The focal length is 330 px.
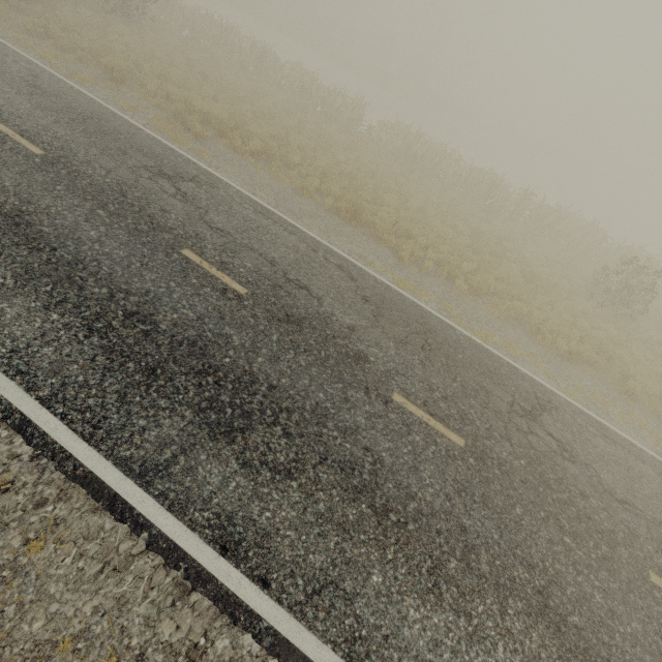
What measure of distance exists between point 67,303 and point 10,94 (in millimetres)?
7972

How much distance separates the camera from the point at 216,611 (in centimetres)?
347

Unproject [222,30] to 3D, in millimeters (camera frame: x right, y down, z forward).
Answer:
(-6909, -19206, 21156)

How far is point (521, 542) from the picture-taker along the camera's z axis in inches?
197

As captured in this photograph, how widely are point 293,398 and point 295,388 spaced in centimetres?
21

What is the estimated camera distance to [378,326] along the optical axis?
7.42 meters

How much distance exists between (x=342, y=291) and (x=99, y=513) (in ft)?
19.4

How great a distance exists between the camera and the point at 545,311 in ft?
39.6

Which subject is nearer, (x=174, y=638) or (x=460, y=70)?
(x=174, y=638)

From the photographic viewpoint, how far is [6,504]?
3488 millimetres

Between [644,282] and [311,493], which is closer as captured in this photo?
[311,493]

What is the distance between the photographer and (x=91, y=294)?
5.35m

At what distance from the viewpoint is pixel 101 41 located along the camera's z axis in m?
14.2

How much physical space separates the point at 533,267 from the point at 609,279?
3363 millimetres

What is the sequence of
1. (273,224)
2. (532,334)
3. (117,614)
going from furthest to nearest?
(532,334), (273,224), (117,614)

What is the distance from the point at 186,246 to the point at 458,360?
6502 millimetres

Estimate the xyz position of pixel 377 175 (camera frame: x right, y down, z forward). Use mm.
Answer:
(2114, -7150, 15203)

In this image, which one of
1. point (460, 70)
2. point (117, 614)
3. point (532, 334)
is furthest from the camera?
point (460, 70)

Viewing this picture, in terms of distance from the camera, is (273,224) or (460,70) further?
(460,70)

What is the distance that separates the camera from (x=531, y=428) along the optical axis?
6883 millimetres

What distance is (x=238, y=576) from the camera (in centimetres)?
363

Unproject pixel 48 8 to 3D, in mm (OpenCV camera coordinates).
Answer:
(-12146, -13833, 14211)
